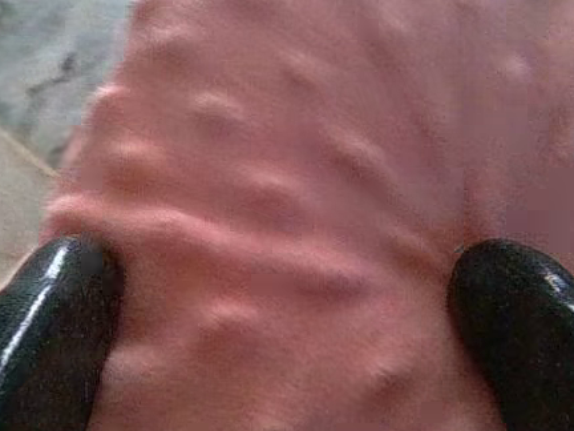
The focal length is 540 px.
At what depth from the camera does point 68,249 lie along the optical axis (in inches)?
3.34

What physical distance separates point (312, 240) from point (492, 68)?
5.0cm

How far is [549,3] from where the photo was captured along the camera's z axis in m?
0.112

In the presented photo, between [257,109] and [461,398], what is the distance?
6.3 centimetres

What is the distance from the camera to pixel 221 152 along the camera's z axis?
102mm

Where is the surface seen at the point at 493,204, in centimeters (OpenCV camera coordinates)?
(4.0, -0.2, 10.7)

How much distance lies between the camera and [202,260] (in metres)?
0.093

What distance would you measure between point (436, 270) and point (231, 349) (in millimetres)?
41

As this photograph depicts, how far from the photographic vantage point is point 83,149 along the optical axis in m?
0.107

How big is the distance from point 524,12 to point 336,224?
58 mm

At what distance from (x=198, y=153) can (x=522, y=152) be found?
63mm

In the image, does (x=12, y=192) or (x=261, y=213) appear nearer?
(x=261, y=213)

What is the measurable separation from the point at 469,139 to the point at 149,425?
79mm

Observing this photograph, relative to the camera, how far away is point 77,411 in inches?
2.96

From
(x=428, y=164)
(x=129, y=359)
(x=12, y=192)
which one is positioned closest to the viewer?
(x=129, y=359)

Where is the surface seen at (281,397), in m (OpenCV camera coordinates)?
(-0.001, 0.029, 0.085)

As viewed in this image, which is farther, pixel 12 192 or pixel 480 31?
pixel 12 192

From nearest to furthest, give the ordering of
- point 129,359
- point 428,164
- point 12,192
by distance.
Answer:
point 129,359
point 428,164
point 12,192

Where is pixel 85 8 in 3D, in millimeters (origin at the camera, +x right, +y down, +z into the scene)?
(-204, -209, 540)

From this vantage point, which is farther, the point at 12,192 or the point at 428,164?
the point at 12,192

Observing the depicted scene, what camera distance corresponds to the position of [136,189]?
0.327 feet

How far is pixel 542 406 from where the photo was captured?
0.076 meters

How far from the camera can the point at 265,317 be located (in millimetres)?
90
